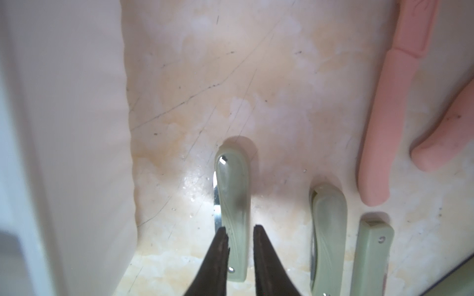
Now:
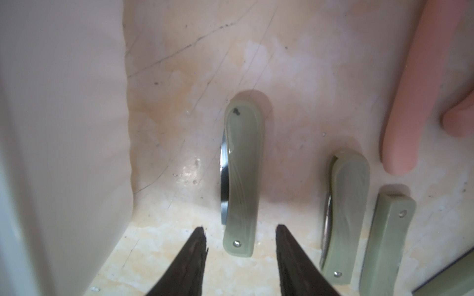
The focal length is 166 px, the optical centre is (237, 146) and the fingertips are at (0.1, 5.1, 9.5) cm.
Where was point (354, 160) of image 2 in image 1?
[331, 195]
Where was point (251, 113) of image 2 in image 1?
[237, 159]
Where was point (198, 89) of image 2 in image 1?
[192, 137]
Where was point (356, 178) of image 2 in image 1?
[334, 210]
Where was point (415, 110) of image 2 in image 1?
[383, 149]
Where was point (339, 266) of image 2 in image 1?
[327, 287]
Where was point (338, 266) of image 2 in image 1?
[326, 287]
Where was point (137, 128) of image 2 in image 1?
[140, 171]
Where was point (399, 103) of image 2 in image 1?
[368, 144]
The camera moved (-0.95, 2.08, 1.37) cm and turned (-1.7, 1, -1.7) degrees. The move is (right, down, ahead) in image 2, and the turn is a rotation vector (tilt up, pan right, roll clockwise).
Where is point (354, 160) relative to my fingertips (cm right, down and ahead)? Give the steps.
In image 1: (331, 195)
Lens distortion: small, but non-square pixels can throw off triangulation
Estimated depth: about 9.6 cm
Right of the camera = (x - centre x) * depth / focal length = (354 - 237) * 9.6 / 166 = 6.8 cm
Down from the camera = (y - centre y) * depth / focal length = (160 - 146) * 9.6 / 166 = 0.8 cm
Offset = (right, down, depth) - fingertips = (6.8, 0.8, 9.6) - (0.1, 5.1, 9.5) = (6.7, -4.3, 0.1) cm
If I closed now, would that point be between the fingertips? no
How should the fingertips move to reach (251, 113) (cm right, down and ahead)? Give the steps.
In image 1: (237, 159)
Lens distortion: small
Without the rotation = (237, 159) rotated by (1.7, -1, 1.7) degrees = (234, 154)
Parallax in y = 154 - 113 = 41 px
Pixels from centre = 154 - 146 = 8 px
Depth = (focal length * move down - pixels from centre * move ahead) / parallax = (166 * 2.08 - 8 * 1.37) / 41 = (345.28 - 10.96) / 41 = 334.32 / 41 = 8.2 cm
Right of the camera = (x - centre x) * depth / focal length = (251 - 237) * 8.2 / 166 = 0.7 cm
Down from the camera = (y - centre y) * depth / focal length = (113 - 146) * 8.2 / 166 = -1.6 cm
Offset = (right, down, depth) - fingertips = (0.7, -1.6, 8.2) - (0.1, 5.1, 9.5) = (0.6, -6.7, -1.3) cm
If I closed now, would that point be between the fingertips? no
